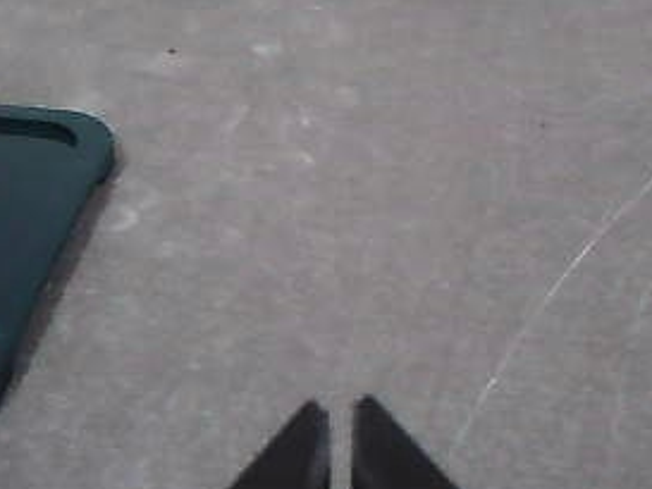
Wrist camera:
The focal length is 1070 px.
- distance from camera to the spot at pixel (500, 91) in inches?
- 17.6 in
- So how far away from us is the spot at pixel (591, 330) in this picture in inches?
- 12.8 in
- Work out how far the spot at pixel (383, 70) is from the camera's viewpoint. (in inches)
- 17.9 in
- How far is the spot at pixel (500, 91) located from the spot at pixel (53, 110) in inches?
- 7.1 in
